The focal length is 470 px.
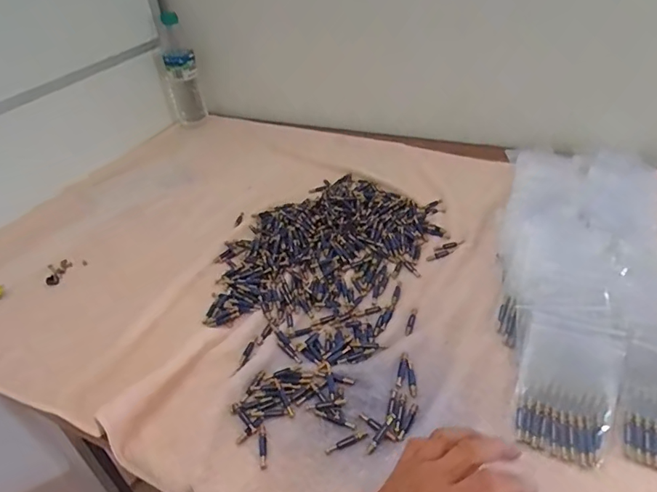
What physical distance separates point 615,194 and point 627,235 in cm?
9.3

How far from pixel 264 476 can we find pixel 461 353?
22.4 cm

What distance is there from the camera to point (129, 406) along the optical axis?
0.445m

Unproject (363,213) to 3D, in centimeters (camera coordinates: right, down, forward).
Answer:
(4.9, -4.6, 67.8)

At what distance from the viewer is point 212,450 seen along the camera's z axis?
42.4cm

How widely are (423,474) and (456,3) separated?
1.045 metres

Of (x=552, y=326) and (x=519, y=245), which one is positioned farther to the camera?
(x=519, y=245)

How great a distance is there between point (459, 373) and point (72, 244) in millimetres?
570

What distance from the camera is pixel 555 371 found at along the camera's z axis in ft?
1.391

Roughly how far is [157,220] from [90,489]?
0.734m

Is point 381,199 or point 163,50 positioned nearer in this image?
point 381,199

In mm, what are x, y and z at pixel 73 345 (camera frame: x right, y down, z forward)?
(-294, 114, 545)

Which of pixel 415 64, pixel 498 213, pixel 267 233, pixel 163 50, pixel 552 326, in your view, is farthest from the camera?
pixel 415 64

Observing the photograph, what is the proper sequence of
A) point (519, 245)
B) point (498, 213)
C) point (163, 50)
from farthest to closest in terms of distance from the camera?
point (163, 50)
point (498, 213)
point (519, 245)

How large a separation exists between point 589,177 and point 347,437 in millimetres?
467

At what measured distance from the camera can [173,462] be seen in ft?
1.383

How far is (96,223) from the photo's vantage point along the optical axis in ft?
2.417

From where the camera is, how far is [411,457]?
34.6cm

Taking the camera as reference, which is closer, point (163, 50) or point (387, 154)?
point (387, 154)

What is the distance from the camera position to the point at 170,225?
0.733m

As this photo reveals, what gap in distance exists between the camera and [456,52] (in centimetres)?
114.5

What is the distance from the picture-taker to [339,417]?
43.6 centimetres

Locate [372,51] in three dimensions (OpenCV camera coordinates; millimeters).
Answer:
(96, -426, 1033)
